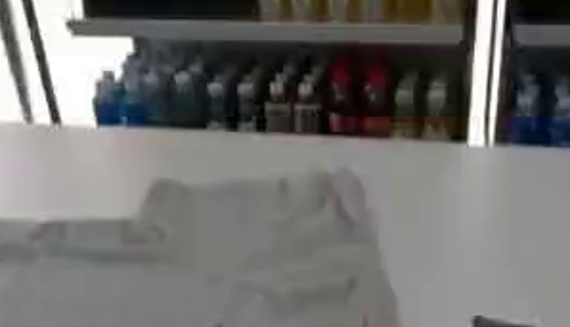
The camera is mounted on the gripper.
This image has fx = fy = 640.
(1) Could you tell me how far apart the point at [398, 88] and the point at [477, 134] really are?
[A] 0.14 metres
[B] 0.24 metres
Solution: B
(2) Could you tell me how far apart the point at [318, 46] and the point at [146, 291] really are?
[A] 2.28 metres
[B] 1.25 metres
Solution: B
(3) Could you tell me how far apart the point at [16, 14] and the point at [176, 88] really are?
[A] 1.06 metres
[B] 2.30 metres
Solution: A
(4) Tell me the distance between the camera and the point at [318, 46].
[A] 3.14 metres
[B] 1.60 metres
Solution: B
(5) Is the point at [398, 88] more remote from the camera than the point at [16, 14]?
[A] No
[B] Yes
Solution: A
